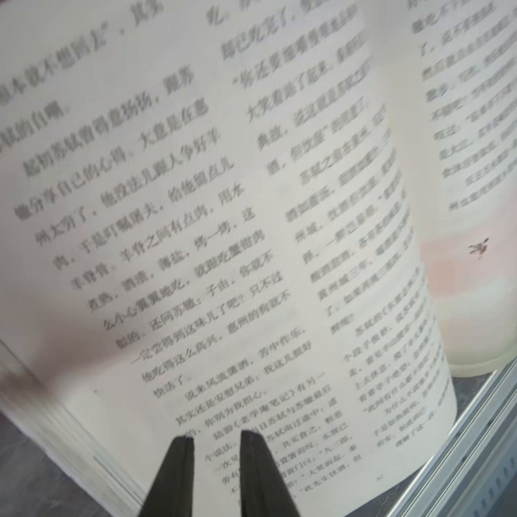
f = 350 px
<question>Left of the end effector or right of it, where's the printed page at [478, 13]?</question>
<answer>Right.</answer>
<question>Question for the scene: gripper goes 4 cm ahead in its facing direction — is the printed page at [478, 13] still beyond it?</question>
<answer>Yes.</answer>
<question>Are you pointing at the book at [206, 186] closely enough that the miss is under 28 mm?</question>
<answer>No.</answer>
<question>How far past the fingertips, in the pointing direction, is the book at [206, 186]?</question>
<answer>About 0.042 m.</answer>
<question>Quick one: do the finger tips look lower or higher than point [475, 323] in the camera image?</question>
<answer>Lower.</answer>
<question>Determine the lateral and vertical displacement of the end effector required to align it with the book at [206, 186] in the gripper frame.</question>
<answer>Left 0.004 m / up 0.057 m.</answer>
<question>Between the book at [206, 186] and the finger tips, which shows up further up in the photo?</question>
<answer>The book at [206, 186].</answer>
